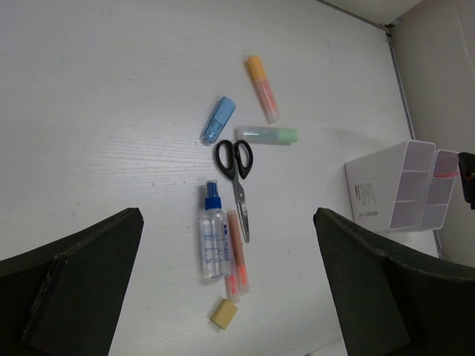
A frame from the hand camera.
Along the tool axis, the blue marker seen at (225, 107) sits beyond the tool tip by 11.4 inches.
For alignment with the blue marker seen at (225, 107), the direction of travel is left.
